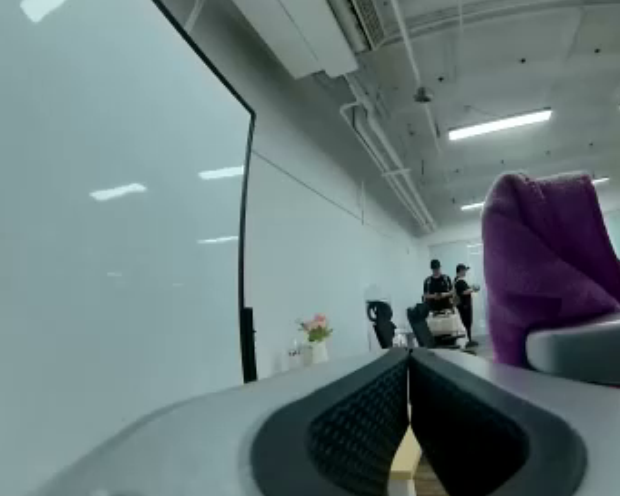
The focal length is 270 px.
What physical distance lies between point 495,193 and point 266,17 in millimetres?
1990

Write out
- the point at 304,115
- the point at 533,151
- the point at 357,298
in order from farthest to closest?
the point at 533,151, the point at 357,298, the point at 304,115

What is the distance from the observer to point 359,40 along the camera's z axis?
1.620 meters

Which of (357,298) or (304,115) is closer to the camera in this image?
(304,115)

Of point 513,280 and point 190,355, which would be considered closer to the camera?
point 513,280

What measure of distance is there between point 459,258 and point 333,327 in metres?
3.704

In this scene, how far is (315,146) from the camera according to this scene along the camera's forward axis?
255.7 centimetres

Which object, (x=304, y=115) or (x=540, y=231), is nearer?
(x=540, y=231)

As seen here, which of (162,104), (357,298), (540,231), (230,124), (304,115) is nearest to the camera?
(540,231)

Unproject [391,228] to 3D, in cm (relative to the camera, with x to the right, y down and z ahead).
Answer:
(126.5, -30.6, 419.4)

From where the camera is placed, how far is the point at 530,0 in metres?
1.180

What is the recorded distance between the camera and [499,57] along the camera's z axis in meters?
2.120

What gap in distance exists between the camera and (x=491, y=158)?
4090mm

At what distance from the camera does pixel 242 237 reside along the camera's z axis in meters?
0.740

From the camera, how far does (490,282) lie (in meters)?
0.119

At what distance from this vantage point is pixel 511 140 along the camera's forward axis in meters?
3.517

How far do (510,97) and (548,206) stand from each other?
4.077 metres

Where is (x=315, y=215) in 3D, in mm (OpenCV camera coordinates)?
(41, -282, 2420)

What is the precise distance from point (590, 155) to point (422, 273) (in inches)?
173.48

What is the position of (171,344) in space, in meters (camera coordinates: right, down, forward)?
(-0.261, 0.178, 0.518)

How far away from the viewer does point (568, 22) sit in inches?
55.02

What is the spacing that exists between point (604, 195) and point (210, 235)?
6.637 metres

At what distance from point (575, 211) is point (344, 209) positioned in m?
2.867
